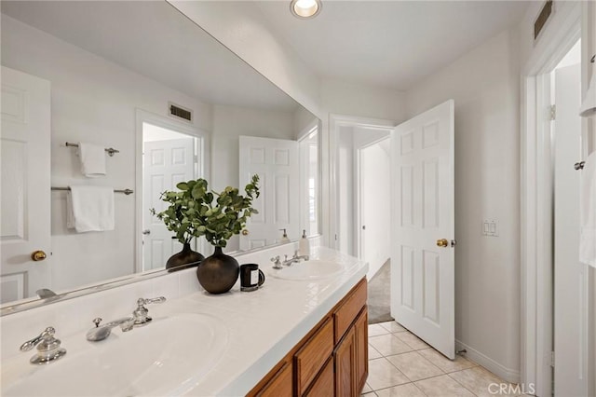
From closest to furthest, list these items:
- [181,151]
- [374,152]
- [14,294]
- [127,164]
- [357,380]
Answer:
[14,294] → [127,164] → [181,151] → [357,380] → [374,152]

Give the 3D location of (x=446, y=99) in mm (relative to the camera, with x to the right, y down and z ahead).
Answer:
(1317, -880, 2324)

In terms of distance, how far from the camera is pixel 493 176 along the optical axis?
1.91 meters

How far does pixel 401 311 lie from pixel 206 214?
7.68 ft

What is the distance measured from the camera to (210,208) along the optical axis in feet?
3.67

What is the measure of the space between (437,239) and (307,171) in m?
1.21

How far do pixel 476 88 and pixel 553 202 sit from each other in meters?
1.01

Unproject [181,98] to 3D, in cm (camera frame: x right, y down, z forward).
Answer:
(-50, -43, 112)

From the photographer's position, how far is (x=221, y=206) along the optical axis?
111 cm

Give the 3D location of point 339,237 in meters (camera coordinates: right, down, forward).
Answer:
(0.41, 0.38, 2.57)

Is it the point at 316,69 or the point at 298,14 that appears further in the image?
the point at 316,69

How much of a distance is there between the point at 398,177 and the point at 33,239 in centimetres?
265

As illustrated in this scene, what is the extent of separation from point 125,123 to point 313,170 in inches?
62.2

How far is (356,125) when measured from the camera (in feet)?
8.66

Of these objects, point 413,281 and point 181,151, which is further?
point 413,281

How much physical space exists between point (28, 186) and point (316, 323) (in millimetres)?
913

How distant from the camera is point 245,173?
4.89 feet

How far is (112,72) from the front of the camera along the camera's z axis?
2.73 feet

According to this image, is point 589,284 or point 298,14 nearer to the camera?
point 589,284

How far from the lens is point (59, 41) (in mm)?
693

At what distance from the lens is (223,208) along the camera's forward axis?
1.17 meters

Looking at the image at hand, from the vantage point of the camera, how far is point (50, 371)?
0.55 metres

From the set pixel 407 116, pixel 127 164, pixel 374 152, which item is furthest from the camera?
pixel 374 152
